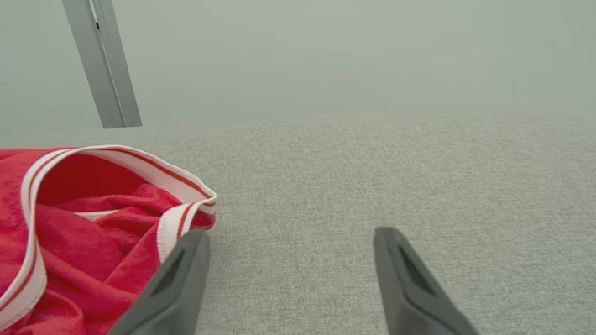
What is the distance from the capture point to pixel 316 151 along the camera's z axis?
37.4 centimetres

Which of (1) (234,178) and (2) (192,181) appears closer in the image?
(2) (192,181)

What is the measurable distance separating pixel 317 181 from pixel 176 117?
1.662ft

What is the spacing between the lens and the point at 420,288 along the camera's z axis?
0.089m

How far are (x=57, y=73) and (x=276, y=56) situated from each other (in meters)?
0.378

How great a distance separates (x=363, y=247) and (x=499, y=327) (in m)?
0.085

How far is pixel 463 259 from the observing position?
25.2cm

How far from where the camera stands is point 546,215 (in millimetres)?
293

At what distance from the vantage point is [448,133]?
411 millimetres

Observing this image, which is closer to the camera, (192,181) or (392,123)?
(192,181)

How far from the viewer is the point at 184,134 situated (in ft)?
1.376

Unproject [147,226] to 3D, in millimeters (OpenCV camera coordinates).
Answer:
(-81, 32, 216)

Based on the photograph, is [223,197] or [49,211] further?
[223,197]

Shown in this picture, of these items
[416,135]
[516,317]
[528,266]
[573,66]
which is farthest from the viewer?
[573,66]

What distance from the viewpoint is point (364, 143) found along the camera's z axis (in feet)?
1.272

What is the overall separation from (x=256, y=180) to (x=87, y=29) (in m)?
0.522

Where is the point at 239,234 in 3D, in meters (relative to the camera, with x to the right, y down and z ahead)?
(-0.039, 0.045, 0.268)

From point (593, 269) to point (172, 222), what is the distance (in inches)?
9.66

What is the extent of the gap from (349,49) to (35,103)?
0.562 metres

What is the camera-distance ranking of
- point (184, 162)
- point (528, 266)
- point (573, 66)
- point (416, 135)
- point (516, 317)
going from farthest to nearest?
point (573, 66) > point (416, 135) > point (184, 162) > point (528, 266) > point (516, 317)

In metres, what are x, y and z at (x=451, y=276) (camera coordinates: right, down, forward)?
(0.088, 0.063, 0.239)

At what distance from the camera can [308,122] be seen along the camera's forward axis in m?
0.453

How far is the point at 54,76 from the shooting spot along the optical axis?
27.87 inches
